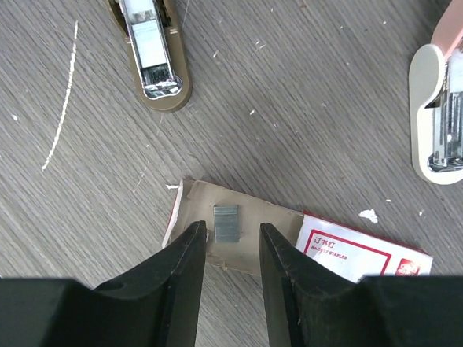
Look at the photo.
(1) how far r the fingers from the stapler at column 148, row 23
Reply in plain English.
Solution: It's 0.102 metres.
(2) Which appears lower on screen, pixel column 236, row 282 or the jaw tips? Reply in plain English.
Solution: In the picture, pixel column 236, row 282 appears lower than the jaw tips.
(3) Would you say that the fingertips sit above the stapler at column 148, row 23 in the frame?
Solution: No.
